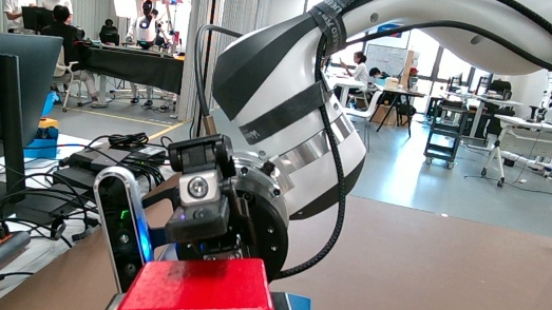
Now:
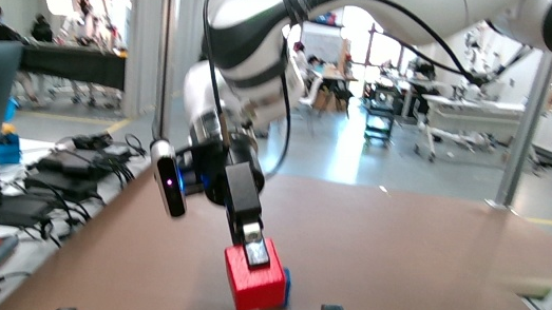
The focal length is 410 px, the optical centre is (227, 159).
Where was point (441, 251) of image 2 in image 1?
[502, 295]
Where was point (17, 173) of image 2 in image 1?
[50, 168]
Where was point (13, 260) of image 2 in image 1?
[21, 258]
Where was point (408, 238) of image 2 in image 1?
[463, 275]
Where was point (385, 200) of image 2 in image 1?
[440, 228]
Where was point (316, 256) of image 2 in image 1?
[348, 286]
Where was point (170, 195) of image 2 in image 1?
moved
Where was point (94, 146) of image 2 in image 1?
[130, 146]
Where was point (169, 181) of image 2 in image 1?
moved
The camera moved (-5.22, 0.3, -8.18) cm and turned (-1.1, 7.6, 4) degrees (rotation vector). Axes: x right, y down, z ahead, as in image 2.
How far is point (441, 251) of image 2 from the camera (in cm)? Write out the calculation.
In image 1: (502, 295)
Lens distortion: small
Corrected for the turn = (502, 295) rotated by (1.1, -7.6, -4) degrees = (436, 260)
Parallax in y = 260 - 251 = 9 px, too small to triangulate
Estimated depth: about 100.1 cm
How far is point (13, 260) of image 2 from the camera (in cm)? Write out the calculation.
In image 1: (21, 258)
Lens distortion: small
Corrected for the turn = (21, 258) rotated by (1.1, -7.6, -4) degrees = (-43, 274)
Parallax in x = -43 - 13 = -56 px
Pixels from centre = -43 - 227 = -270 px
Depth = (focal length * move right - pixels from centre * move ahead) / parallax = (410 * (-5.22) - (-270) * (-8.18)) / (-56) = (-2140.2 - 2208.6) / (-56) = -4348.8 / (-56) = 77.7 cm
